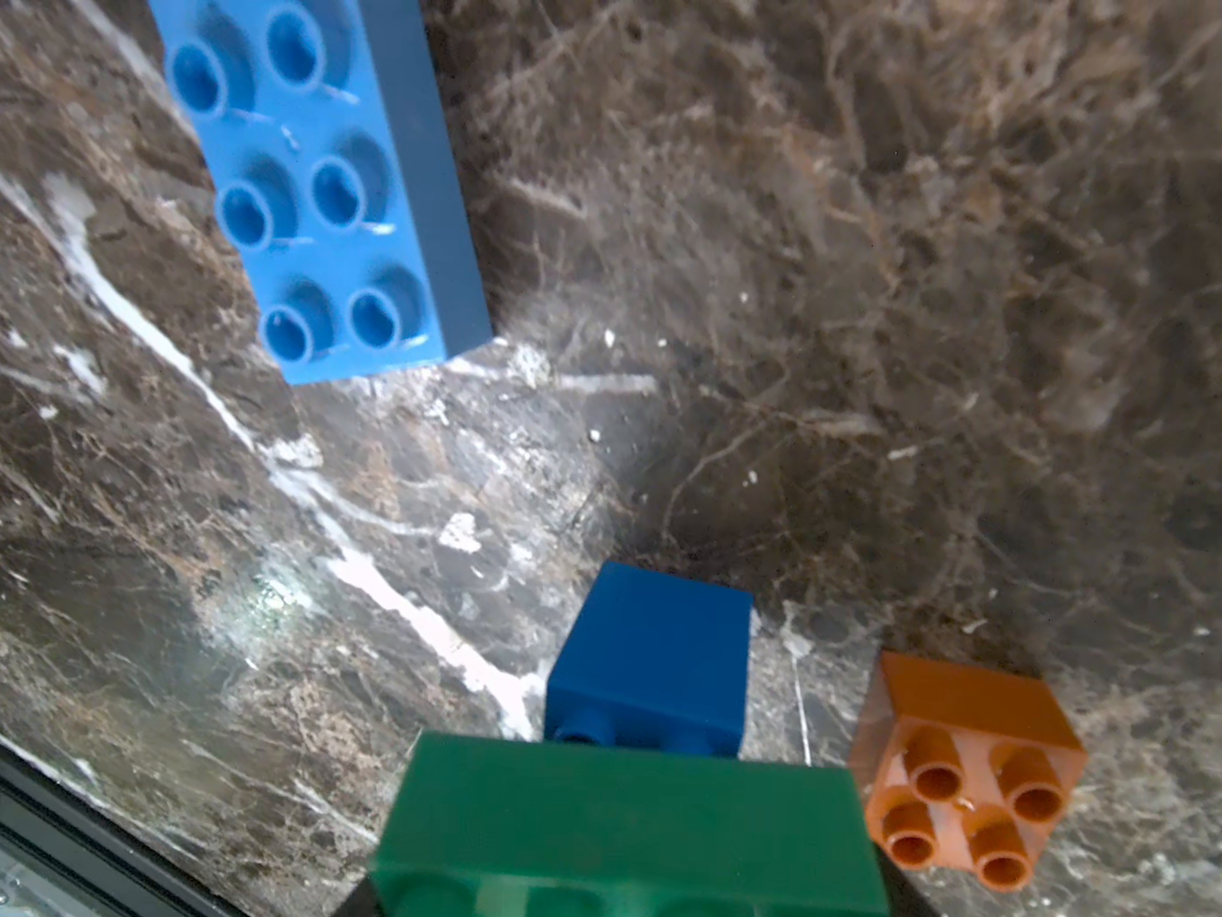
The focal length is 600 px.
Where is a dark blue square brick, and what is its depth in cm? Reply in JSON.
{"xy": [650, 657], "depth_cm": 10.4}
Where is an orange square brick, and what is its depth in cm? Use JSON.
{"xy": [966, 745], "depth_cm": 10.6}
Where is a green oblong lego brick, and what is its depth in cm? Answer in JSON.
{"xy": [628, 841], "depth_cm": 7.8}
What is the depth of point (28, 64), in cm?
11.1
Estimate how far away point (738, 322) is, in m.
0.104
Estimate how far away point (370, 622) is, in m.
0.150
